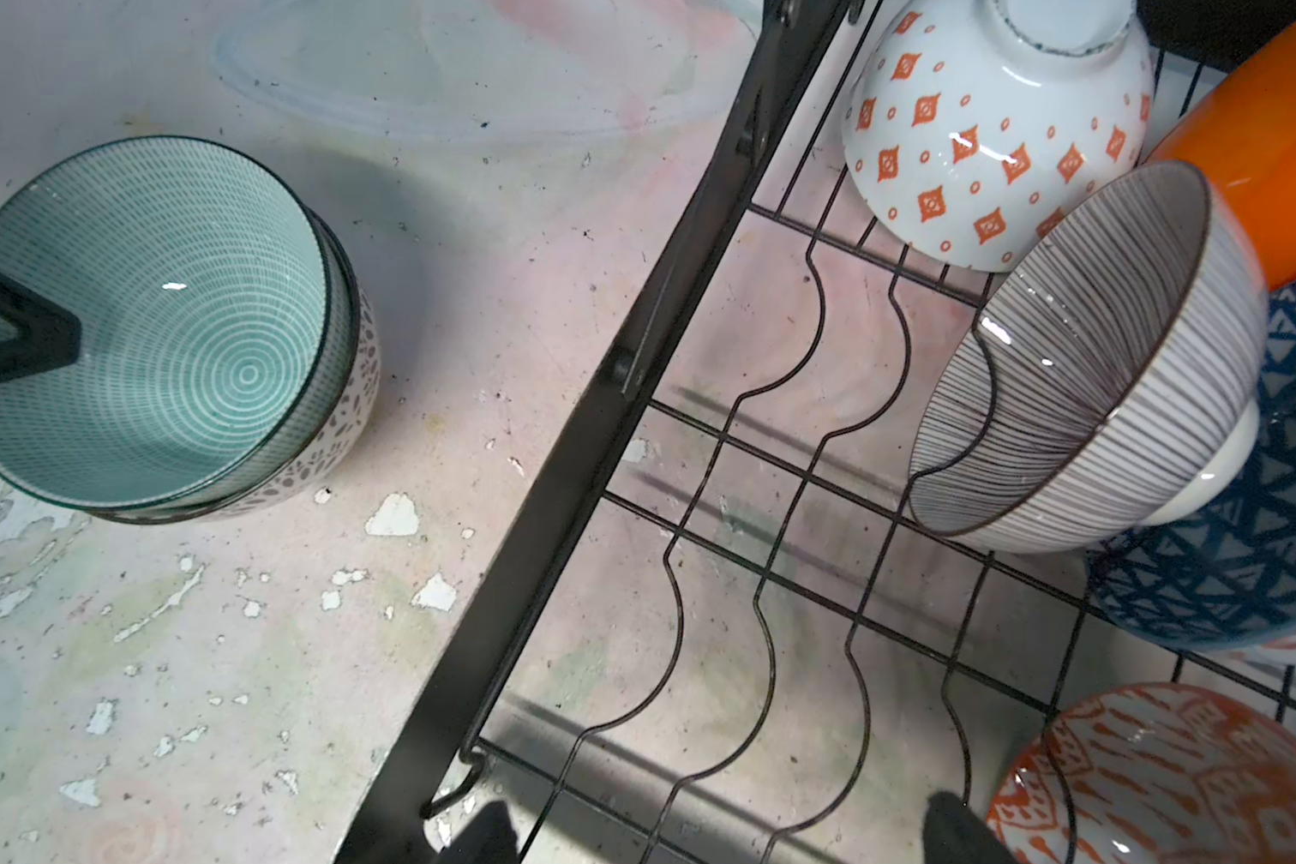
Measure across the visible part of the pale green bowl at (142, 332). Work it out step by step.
Physical size: about 11.5 cm
Edge pixels: (146, 524), (197, 138)
Size in pixels = sqrt((197 - 146)^2 + (524 - 138)^2) = 389 px
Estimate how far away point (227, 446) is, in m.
0.21
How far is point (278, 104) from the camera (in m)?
0.28
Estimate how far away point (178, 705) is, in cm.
22.2
